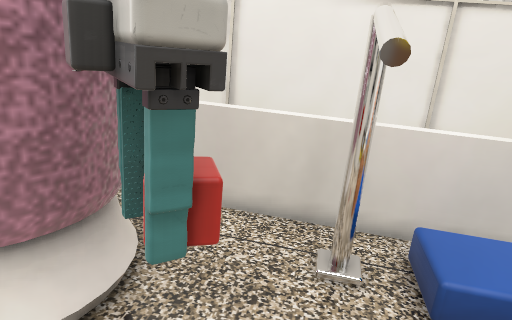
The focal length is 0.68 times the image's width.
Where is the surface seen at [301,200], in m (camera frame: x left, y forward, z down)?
(-0.077, 0.592, 0.068)

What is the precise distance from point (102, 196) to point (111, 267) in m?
0.086

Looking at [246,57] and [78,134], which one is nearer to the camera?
[78,134]

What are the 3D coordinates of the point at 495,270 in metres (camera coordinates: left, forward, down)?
(-0.276, 0.405, 0.127)

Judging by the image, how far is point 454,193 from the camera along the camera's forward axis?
1.750 feet

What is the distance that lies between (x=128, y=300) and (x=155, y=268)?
62 millimetres

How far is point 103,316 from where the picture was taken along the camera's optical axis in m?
0.360

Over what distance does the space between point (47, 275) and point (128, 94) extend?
0.204 m

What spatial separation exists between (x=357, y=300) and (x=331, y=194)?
19.5 centimetres

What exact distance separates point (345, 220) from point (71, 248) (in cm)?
30.8

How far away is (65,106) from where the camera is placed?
29.3 cm

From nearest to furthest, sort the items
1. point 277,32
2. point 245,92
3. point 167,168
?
point 167,168
point 277,32
point 245,92

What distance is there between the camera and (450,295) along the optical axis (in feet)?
1.226

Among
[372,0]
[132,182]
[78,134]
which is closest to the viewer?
[132,182]

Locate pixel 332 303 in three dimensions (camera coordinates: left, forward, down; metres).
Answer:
(-0.089, 0.409, 0.167)

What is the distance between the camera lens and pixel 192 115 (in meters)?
0.192

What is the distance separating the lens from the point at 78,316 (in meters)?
0.349

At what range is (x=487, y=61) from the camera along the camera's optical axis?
0.826m

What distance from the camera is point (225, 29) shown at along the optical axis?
175mm

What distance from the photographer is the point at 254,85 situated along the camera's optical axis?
0.965 meters

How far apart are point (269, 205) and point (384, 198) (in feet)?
0.619

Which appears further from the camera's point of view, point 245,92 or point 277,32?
point 245,92

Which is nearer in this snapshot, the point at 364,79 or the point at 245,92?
the point at 364,79
